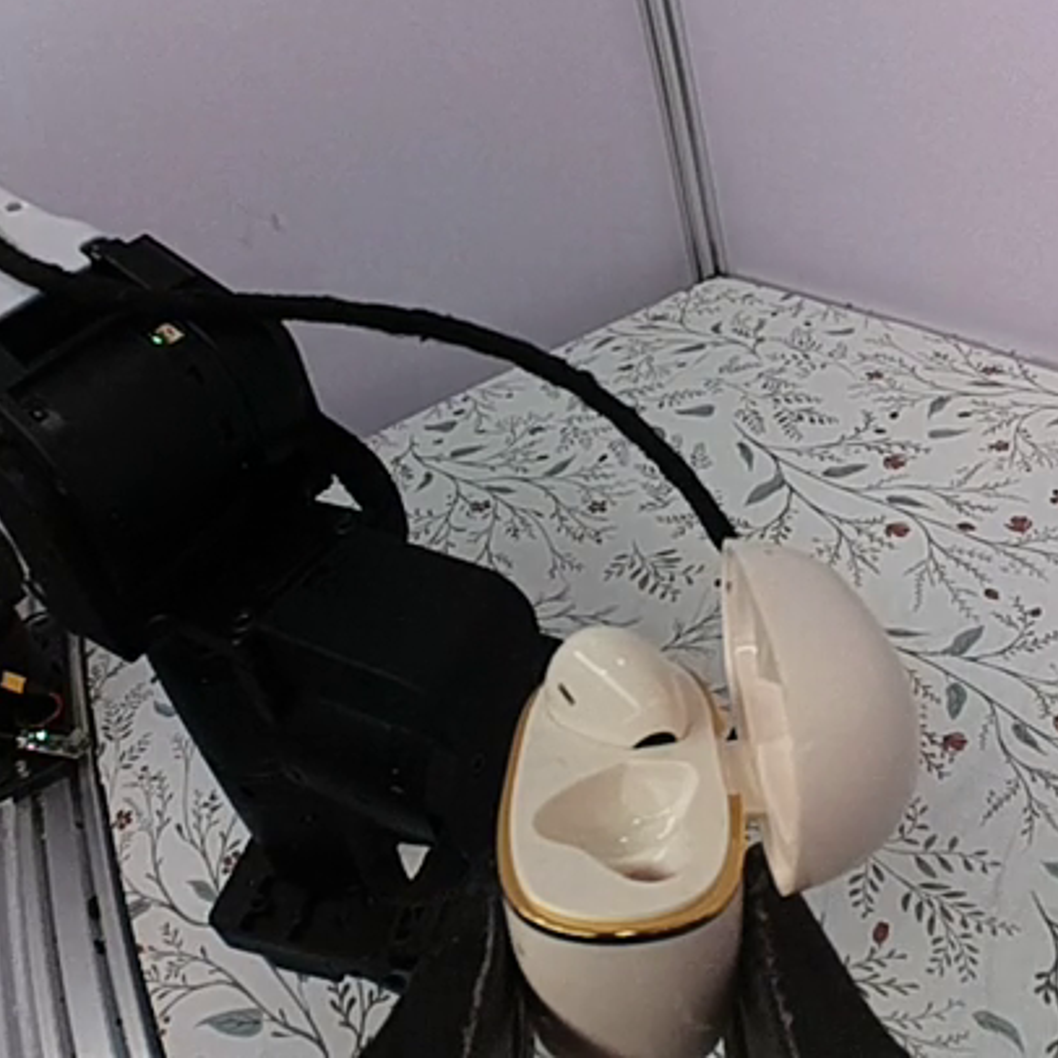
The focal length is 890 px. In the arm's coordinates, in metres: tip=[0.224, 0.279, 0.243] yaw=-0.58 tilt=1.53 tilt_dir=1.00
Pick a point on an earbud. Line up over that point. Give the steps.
Earbud: at (616, 691)
Going straight down, the gripper lands at: (626, 882)
Error right in the picture ≈ 0.004 m
Error up in the picture ≈ 0.007 m
Picture right, in the arm's axes = (cos(yaw), sin(yaw)) = (cos(-0.58), sin(-0.58)) = (0.836, -0.548)
Picture up, in the arm's axes = (-sin(yaw), cos(yaw)) = (0.548, 0.836)
Move = error right × picture right + error up × picture up = 0.004 × (0.836, -0.548) + 0.007 × (0.548, 0.836) = (0.007, 0.004) m
Goal = tip + move = (0.224, 0.279) + (0.007, 0.004) = (0.231, 0.283) m
Length of the move = √(0.007² + 0.004²) = 0.008 m
Lined up already (within 0.02 m)? 0.008 < 0.02, so yes
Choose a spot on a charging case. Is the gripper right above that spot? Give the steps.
Charging case: at (639, 796)
Going straight down, the gripper lands at: (626, 882)
Error right in the picture ≈ 0.006 m
Error up in the picture ≈ -0.005 m (as if seen from straight overhead; perspective puts the point's pixel above the landing spot)
Picture right, in the arm's axes = (cos(yaw), sin(yaw)) = (cos(-0.58), sin(-0.58)) = (0.836, -0.548)
Picture up, in the arm's axes = (-sin(yaw), cos(yaw)) = (0.548, 0.836)
Move = error right × picture right + error up × picture up = 0.006 × (0.836, -0.548) + (-0.005) × (0.548, 0.836) = (0.002, -0.007) m
Goal = tip + move = (0.224, 0.279) + (0.002, -0.007) = (0.226, 0.272) m
Length of the move = √(0.002² + (-0.007)²) = 0.007 m
Lined up (within 0.02 m)? 0.007 < 0.02, so yes
